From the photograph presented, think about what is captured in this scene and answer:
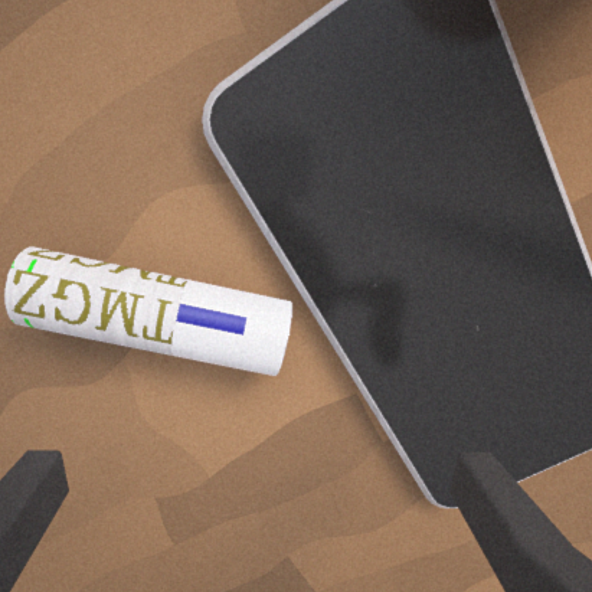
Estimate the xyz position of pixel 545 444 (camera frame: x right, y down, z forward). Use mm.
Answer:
(76, 46, 135)

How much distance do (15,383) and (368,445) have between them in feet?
0.378

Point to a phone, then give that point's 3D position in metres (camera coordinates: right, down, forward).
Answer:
[428,221], at (0.033, -0.018, 0.115)

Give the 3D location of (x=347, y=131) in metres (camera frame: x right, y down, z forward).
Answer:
(0.012, -0.038, 0.109)

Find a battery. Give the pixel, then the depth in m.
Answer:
(147,310), 0.105 m

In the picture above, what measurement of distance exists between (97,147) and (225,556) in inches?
5.62

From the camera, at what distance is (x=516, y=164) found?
0.113 metres

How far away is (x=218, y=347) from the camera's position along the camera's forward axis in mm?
108

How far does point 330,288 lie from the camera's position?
11.9 cm

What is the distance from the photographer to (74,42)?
108mm

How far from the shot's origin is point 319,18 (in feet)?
0.337

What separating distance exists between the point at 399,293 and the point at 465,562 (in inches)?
4.41

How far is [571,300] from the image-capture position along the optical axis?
12.3cm

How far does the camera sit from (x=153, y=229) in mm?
120

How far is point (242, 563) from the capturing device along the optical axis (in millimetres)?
154
